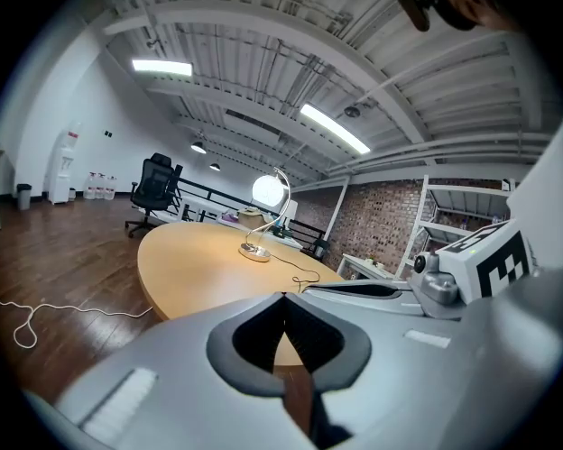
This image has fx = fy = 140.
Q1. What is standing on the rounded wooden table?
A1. A lit lamp with a globe-shaped shade

Q2. Is it the spot at pixel [274, 233] or the spot at pixel [325, 105] that's farther from the camera?
A2. spot at pixel [325, 105]

Q3. How far does the lamp at [267, 192] lie from the point of view of this shot, in centimeters? No need to be exact.
A3. 52

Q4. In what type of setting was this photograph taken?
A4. An industrial-style indoor workspace

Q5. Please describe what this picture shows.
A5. A wide-angle view past a grey gripper shows a lit lamp on a wooden table in a large room with an office chair, shelving and a brick wall.

Q6. What's the camera's distance to the spot at pixel [258, 272], in centimeters? No need to be exact.
A6. 47

Q7. From where this photo was taken, how far away is the spot at pixel [254, 120], in centimeters? No need to be exact.
A7. 267

